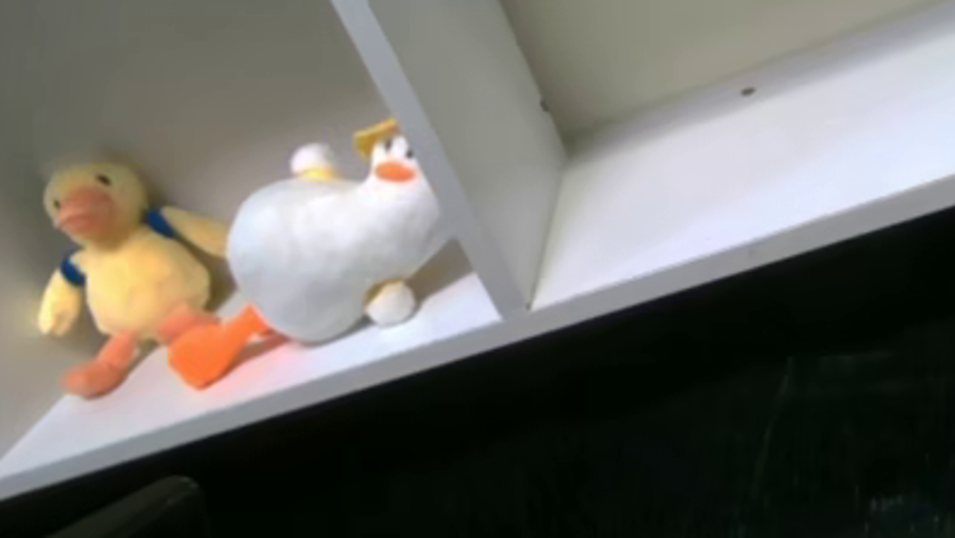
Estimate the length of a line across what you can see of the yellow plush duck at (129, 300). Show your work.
Real span ≈ 11.5 cm
Endpoints: (125, 376), (137, 176)
Span in the image = √((137 − 125)² + (376 − 176)²) = 200 px
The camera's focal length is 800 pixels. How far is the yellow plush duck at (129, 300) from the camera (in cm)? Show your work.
Depth = focal length × real span / span in the image = 800 × 11.5 / 200 = 46.0 cm
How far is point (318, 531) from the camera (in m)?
0.410
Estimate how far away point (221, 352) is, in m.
0.389
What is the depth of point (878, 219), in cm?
29.0
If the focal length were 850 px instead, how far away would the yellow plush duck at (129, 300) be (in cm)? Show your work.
Depth = focal length × real span / span in the image = 850 × 11.5 / 200 = 48.9 cm
